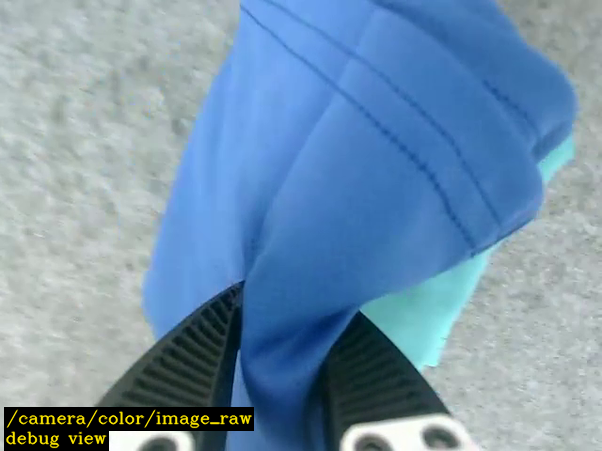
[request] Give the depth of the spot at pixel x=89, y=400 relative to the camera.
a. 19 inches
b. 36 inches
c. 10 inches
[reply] c
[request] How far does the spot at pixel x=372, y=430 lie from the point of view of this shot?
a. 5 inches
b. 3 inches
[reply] b
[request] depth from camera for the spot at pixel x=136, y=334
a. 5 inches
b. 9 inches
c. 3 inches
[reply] b
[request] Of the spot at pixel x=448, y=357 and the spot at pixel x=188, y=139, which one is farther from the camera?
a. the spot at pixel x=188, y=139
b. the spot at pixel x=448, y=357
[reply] b
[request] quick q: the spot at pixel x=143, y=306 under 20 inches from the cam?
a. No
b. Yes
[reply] b
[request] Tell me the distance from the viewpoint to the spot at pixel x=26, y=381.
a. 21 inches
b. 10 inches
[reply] b
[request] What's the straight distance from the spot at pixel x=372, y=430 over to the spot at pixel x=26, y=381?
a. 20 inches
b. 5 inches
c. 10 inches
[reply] c
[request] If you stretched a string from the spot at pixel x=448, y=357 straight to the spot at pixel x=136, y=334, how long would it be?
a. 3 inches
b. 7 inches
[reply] b
